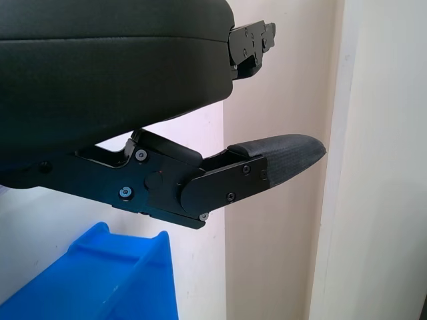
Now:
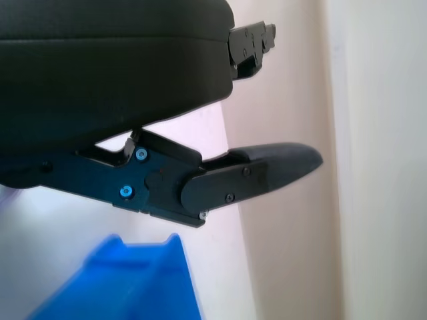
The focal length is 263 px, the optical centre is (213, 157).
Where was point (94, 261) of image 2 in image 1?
[79, 247]
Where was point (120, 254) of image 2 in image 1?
[107, 244]
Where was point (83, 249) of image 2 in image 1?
[69, 234]
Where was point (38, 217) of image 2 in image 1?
[28, 201]
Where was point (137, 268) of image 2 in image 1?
[123, 262]
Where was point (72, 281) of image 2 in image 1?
[55, 267]
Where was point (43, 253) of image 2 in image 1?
[29, 238]
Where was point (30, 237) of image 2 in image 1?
[17, 222]
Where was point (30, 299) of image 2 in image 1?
[11, 283]
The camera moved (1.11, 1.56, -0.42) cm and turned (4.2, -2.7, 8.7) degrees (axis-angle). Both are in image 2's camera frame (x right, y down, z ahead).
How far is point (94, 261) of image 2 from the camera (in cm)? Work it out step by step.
In image 1: (79, 247)
Lens distortion: small
With the camera's turn undone = (79, 247) rotated by (-4.2, 2.7, -8.7) degrees = (107, 286)
Shift in y = 286 − 261 = 25 px
Pixels from centre = 286 − 157 = 129 px
Depth = (focal length × move down − pixels from centre × move ahead) ÷ shift = (263 × 1.56 − 129 × (-0.42)) ÷ 25 = (410.28 − (-54.18)) ÷ 25 = 464.46 ÷ 25 = 18.6 cm
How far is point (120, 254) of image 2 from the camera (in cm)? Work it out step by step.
In image 1: (107, 244)
Lens distortion: small
With the camera's turn undone = (107, 244) rotated by (-4.2, 2.7, -8.7) degrees = (134, 279)
Shift in y = 279 − 254 = 25 px
Pixels from centre = 279 − 157 = 122 px
Depth = (focal length × move down − pixels from centre × move ahead) ÷ shift = (263 × 1.56 − 122 × (-0.42)) ÷ 25 = (410.28 − (-51.24)) ÷ 25 = 461.52 ÷ 25 = 18.5 cm
